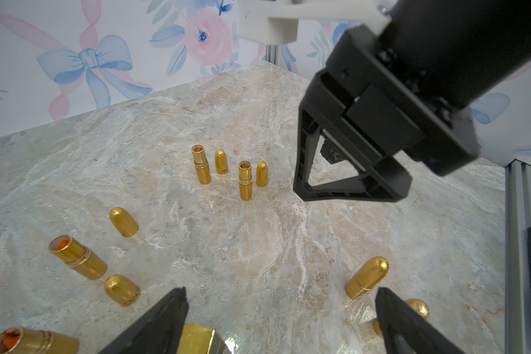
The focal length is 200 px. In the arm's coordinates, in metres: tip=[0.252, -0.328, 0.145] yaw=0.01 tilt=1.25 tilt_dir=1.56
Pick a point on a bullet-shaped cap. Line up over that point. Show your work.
Bullet-shaped cap: pixel (122, 289)
Where the gripper would land: (269, 345)
Offset right in the image ≈ -0.142 m
Offset up in the image ≈ 0.033 m
Image right, in the arm's axes = (cos(yaw), sin(yaw)) = (cos(0.01), sin(0.01)) = (1.000, 0.010)
Image up, in the arm's axes = (-sin(yaw), cos(yaw)) = (-0.010, 1.000)
Move = offset right · image right + offset up · image up = -0.142 · (1.000, 0.010) + 0.033 · (-0.010, 1.000) = (-0.142, 0.032) m
New position = tip + move = (0.252, -0.328) + (-0.142, 0.032) = (0.110, -0.296) m
Distance to move = √((-0.142)² + 0.032²) = 0.146 m
Lined up already (within 0.02 m)? 0.146 ≥ 0.02, so no
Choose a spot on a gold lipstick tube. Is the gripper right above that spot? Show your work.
Gold lipstick tube: pixel (78, 257)
Where the gripper would land: (269, 345)
Offset right in the image ≈ -0.185 m
Offset up in the image ≈ 0.054 m
Image right, in the arm's axes = (cos(yaw), sin(yaw)) = (cos(0.01), sin(0.01)) = (1.000, 0.010)
Image up, in the arm's axes = (-sin(yaw), cos(yaw)) = (-0.010, 1.000)
Move = offset right · image right + offset up · image up = -0.185 · (1.000, 0.010) + 0.054 · (-0.010, 1.000) = (-0.186, 0.052) m
New position = tip + move = (0.252, -0.328) + (-0.186, 0.052) = (0.066, -0.276) m
Distance to move = √((-0.186)² + 0.052²) = 0.193 m
Lined up (within 0.02 m)? 0.193 ≥ 0.02, so no
